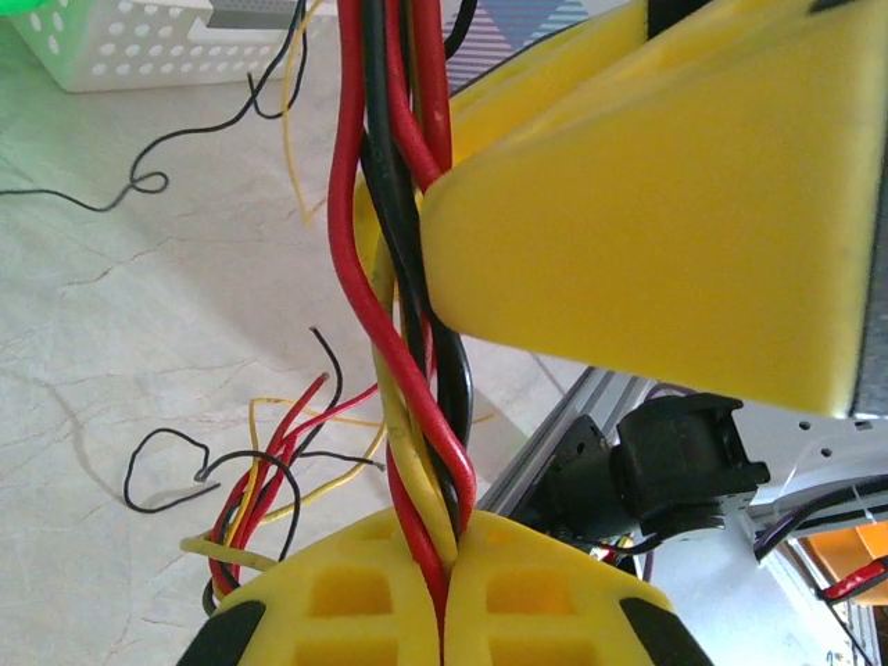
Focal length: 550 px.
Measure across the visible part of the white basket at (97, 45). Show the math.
Actual size: about 15.0 cm
Edge pixels: (29, 45), (279, 45)
Size in pixels = 279 - 29 = 250 px
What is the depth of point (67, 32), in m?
0.28
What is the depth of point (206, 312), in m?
0.31
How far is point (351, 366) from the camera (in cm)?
36.2
